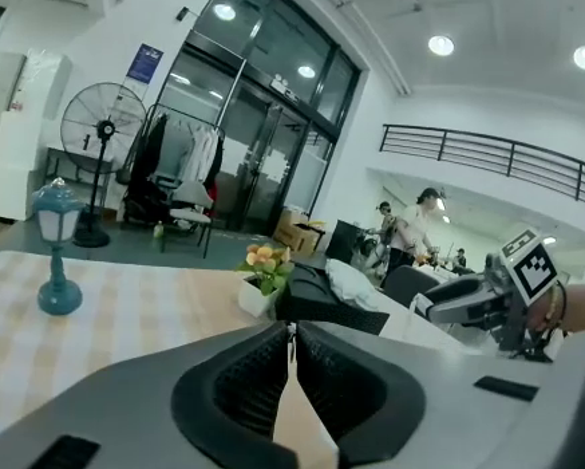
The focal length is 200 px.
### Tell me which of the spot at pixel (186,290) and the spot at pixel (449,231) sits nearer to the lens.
spot at pixel (186,290)

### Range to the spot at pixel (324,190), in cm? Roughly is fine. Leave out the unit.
470

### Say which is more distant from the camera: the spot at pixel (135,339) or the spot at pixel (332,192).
spot at pixel (332,192)

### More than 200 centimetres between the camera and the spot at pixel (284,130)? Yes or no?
yes

